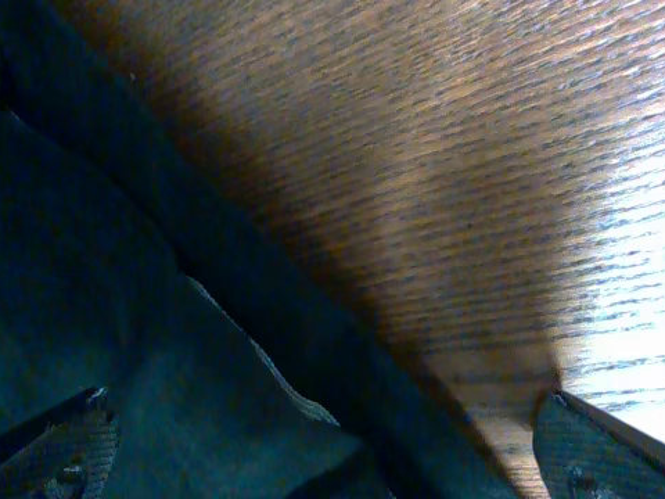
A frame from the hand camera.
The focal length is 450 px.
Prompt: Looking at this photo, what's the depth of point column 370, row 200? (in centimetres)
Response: 9.6 centimetres.

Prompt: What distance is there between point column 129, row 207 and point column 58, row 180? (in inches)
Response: 0.8 inches.

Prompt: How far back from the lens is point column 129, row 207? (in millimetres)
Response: 111 millimetres.

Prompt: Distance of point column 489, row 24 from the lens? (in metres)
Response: 0.079 metres.

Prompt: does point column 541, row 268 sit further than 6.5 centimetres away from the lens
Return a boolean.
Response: True

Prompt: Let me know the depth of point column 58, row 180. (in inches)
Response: 4.5 inches.

